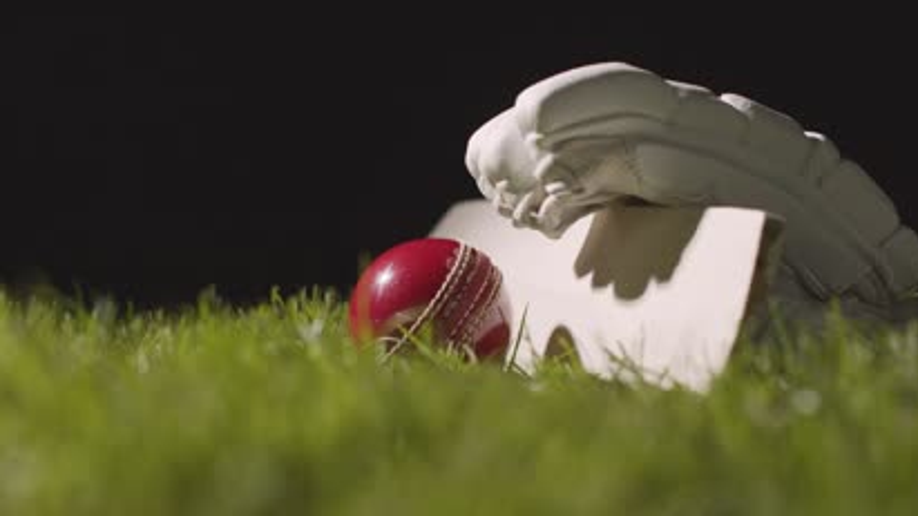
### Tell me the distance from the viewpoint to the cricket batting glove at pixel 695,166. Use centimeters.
Roughly 86.1 centimeters.

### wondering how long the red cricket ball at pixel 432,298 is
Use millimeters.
That's around 73 millimeters.

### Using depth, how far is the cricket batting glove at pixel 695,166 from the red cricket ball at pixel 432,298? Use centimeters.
~14.5 centimeters

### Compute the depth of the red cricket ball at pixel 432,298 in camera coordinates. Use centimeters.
It's 91.8 centimeters away.

